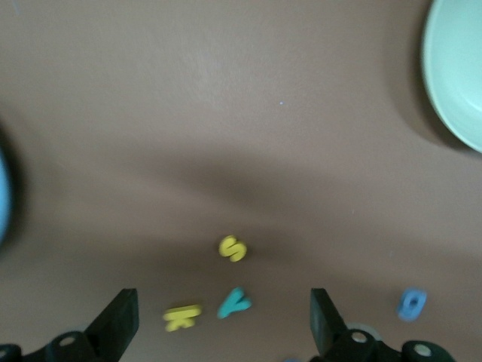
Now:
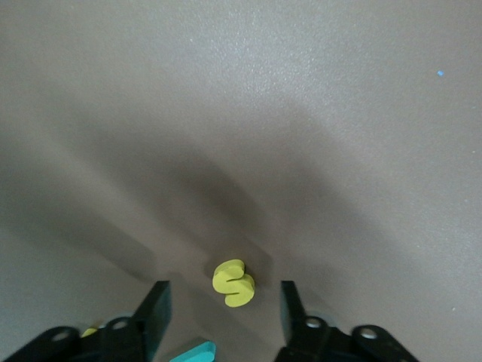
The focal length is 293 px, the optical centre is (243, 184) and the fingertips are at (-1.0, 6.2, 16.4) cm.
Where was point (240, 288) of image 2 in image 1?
[236, 249]
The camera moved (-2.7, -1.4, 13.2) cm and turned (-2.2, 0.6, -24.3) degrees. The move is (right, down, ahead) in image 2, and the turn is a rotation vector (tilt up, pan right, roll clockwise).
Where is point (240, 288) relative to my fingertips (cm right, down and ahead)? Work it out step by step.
In image 1: (236, 249)
Lens distortion: small
With the camera's turn undone = (236, 249) rotated by (2.2, -0.6, 24.3) degrees = (209, 228)
Disparity in y = 228 − 288 = -60 px
Pixels from centre = 228 − 184 = 44 px
Depth = (focal length × move down − pixels from centre × move ahead) ÷ disparity = (293 × (-1.4) − 44 × 13.2) ÷ (-60) = (-410.2 − 580.8) ÷ (-60) = -991 ÷ (-60) = 16.5 cm
Right of the camera = (x − centre x) × depth ÷ focal length = (240 − 243) × 16.5 ÷ 293 = -0.2 cm
Down from the camera = (y − centre y) × depth ÷ focal length = (288 − 184) × 16.5 ÷ 293 = 5.9 cm
Offset = (right, down, depth) − fingertips = (-0.2, 5.9, 16.5) − (-1.0, 6.2, 16.4) = (0.8, -0.3, 0.1) cm
Between the fingers? yes
